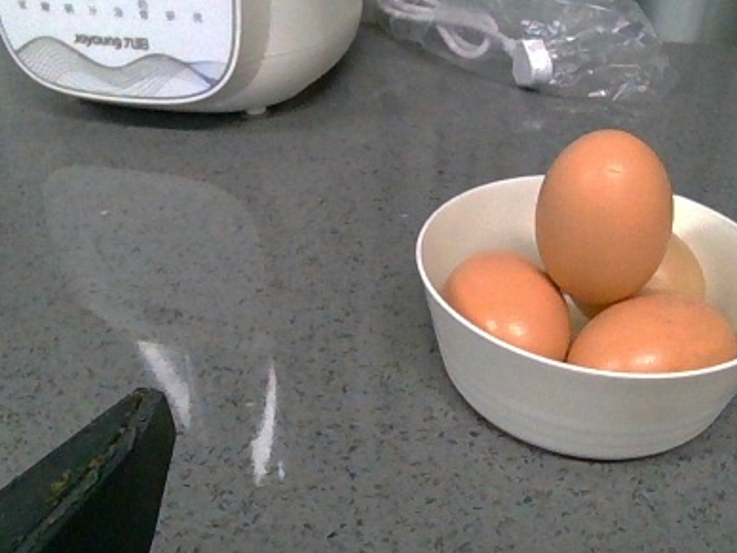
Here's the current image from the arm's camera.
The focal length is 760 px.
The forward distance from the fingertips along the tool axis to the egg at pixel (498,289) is 5 inches.
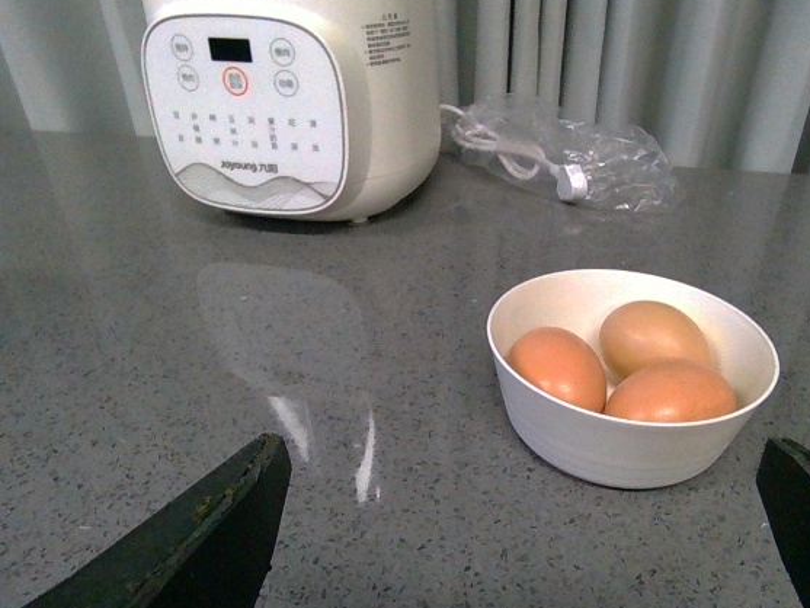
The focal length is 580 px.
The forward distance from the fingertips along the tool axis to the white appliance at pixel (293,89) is 13 inches.
